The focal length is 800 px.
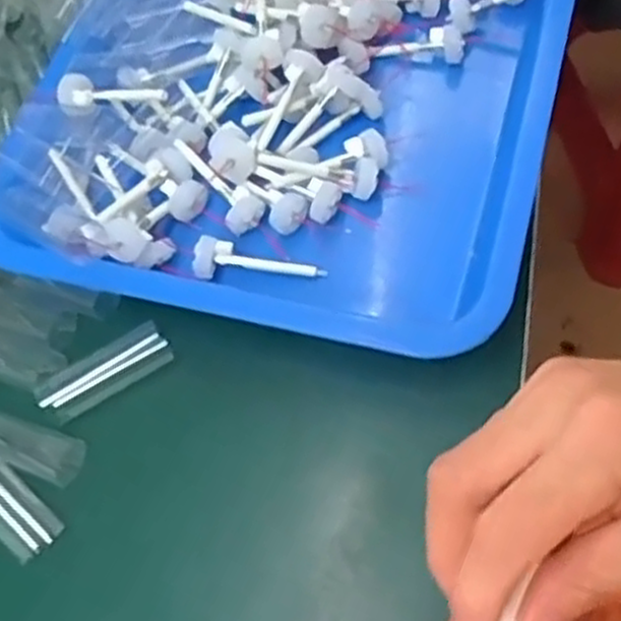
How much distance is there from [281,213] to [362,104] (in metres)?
0.076

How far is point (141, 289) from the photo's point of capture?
1.197 feet

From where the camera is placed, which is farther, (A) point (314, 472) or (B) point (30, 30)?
(B) point (30, 30)

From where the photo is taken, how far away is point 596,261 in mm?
1120

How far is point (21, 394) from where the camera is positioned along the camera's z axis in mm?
377

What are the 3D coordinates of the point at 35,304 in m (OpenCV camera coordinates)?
(-0.130, -0.003, 0.394)

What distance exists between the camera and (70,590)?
34.4cm

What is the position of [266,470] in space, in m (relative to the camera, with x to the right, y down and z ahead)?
(-0.019, 0.069, 0.356)

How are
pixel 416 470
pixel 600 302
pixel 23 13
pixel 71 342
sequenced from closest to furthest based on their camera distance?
pixel 416 470 → pixel 71 342 → pixel 23 13 → pixel 600 302

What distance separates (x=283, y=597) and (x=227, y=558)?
0.029 m

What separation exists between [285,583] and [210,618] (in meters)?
0.032

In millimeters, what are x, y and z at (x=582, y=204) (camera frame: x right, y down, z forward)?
(388, -151, 1103)

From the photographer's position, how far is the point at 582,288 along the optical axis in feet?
3.738

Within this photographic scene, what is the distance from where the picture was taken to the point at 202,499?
0.354m

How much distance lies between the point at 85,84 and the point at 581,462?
0.305 m

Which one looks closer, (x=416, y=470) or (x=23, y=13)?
(x=416, y=470)

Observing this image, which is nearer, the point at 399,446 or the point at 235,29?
the point at 399,446

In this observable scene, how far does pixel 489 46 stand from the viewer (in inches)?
17.30

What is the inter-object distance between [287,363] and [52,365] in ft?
0.352

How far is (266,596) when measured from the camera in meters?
0.333

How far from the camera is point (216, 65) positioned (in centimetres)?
41.8

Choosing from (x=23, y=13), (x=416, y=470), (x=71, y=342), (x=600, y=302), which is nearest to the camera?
(x=416, y=470)

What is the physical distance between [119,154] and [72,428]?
0.448ft
